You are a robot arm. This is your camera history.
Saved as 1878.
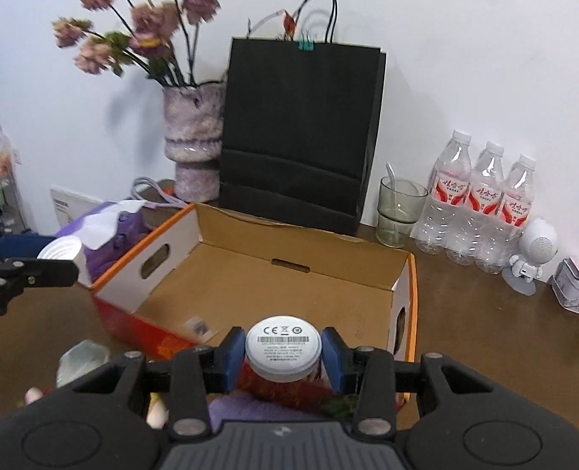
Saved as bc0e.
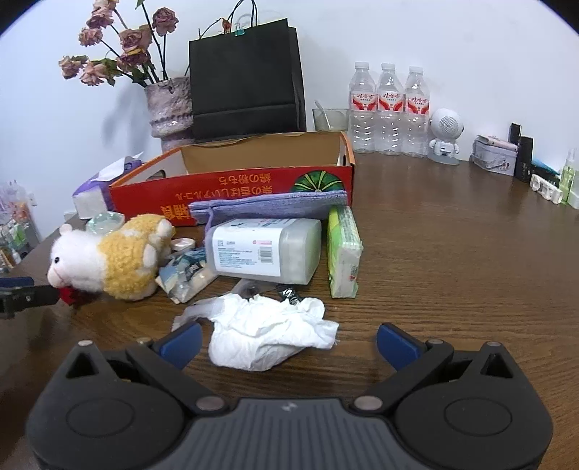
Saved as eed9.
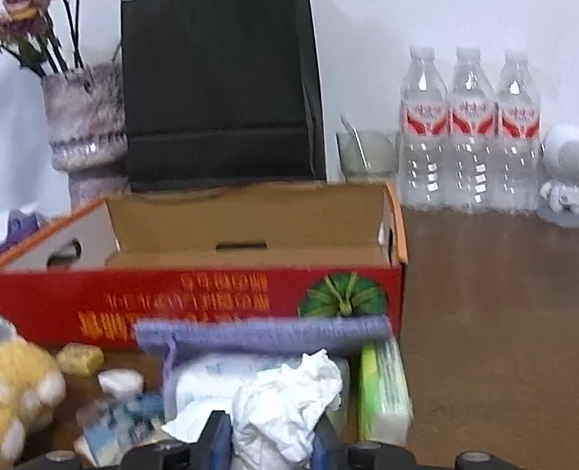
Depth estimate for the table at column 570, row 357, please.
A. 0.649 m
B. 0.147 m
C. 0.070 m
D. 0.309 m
D. 0.309 m
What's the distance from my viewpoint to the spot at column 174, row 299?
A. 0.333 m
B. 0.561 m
A. 0.333 m
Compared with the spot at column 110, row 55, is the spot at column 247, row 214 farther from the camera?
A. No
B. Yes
A. No
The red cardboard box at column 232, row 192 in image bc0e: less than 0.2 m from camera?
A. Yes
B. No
B. No
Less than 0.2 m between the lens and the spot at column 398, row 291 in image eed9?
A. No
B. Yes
A. No
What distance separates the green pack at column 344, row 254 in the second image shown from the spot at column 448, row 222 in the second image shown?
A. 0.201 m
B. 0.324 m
A. 0.201 m
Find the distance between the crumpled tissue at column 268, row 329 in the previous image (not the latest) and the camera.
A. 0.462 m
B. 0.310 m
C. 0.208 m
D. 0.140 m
D. 0.140 m
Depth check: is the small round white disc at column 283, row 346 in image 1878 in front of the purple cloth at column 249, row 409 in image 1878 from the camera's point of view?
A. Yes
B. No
A. Yes
